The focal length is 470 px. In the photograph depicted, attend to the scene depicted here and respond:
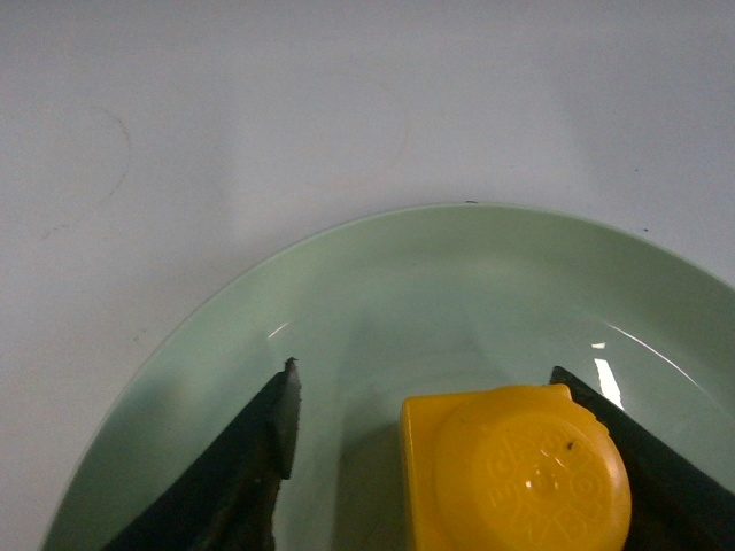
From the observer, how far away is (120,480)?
3.80 inches

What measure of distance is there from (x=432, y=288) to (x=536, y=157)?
6.8 cm

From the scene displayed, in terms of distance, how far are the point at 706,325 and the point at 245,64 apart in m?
0.175

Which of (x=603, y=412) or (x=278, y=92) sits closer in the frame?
(x=603, y=412)

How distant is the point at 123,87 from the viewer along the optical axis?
173 millimetres

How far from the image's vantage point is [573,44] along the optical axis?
0.607 ft

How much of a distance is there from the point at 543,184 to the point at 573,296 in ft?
0.154

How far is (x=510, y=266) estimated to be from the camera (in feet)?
0.410

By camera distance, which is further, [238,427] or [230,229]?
[230,229]

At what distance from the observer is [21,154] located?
161 millimetres

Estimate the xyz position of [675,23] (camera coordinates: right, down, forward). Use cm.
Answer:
(12.6, -11.1, 19.1)

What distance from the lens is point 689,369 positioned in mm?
115

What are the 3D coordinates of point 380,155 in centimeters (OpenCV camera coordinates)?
(0.2, -4.5, 15.7)

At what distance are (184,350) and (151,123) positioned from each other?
3.98 inches

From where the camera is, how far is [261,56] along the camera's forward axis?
0.179 m

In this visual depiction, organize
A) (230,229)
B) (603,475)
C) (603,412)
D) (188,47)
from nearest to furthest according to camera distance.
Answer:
(603,475) < (603,412) < (230,229) < (188,47)

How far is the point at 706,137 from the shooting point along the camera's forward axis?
6.43 inches

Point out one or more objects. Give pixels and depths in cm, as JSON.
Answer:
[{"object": "pale green plate", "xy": [459, 288], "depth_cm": 12.5}, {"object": "yellow block", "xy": [511, 475], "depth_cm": 6.3}]
